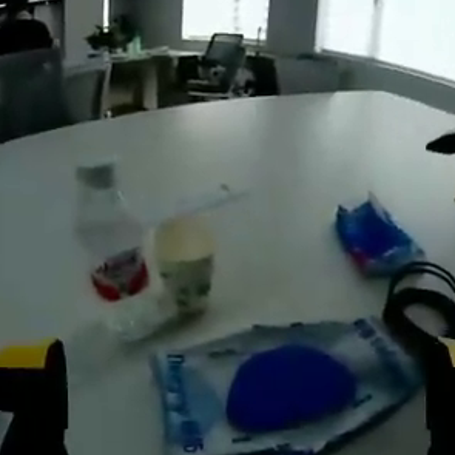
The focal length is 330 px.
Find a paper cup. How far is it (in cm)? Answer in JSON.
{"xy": [182, 239], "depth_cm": 29.2}
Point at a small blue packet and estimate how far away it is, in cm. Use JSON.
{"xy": [378, 246], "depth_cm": 39.7}
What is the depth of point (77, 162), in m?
0.609
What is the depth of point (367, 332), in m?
0.287
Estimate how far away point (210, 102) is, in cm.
100.9
